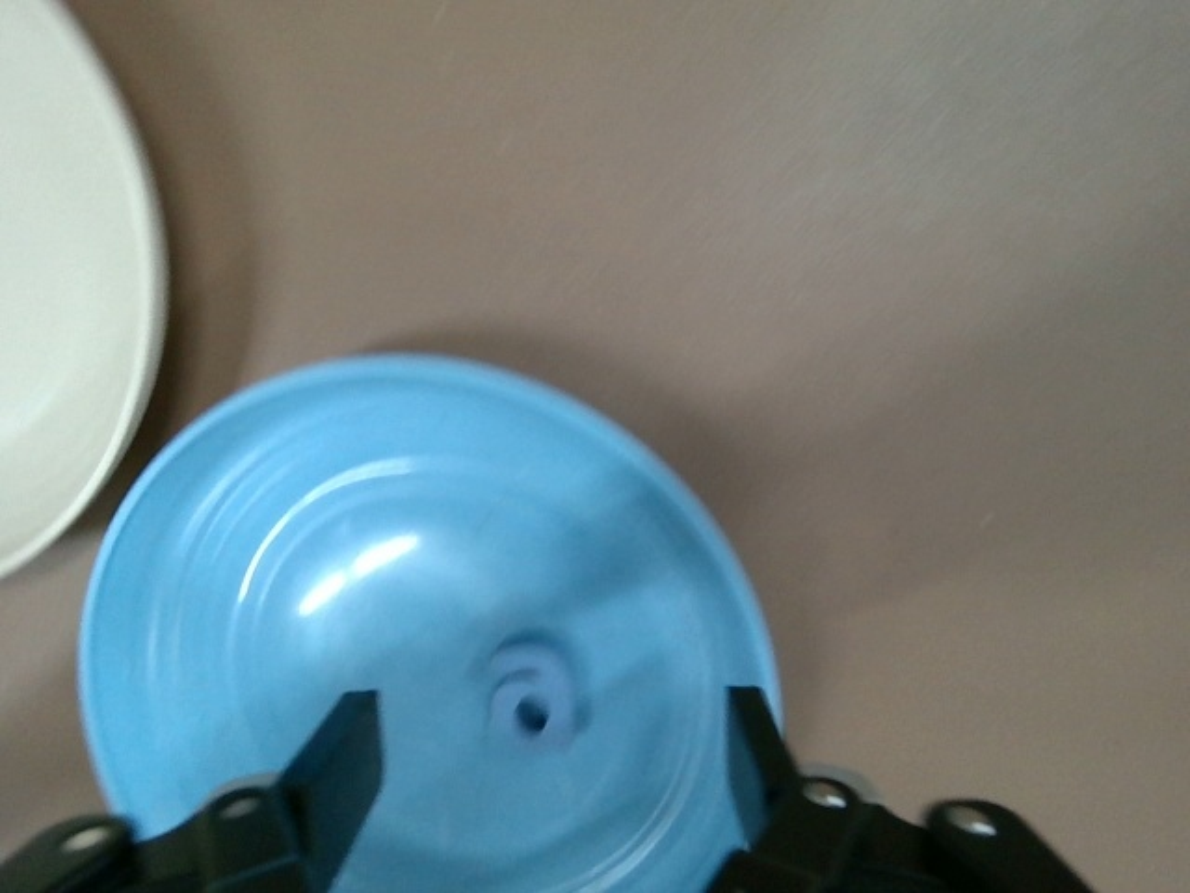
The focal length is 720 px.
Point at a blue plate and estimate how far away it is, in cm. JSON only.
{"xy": [428, 531], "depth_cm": 20.8}
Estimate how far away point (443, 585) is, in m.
0.212
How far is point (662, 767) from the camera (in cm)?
20.8
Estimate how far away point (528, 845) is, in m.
0.223
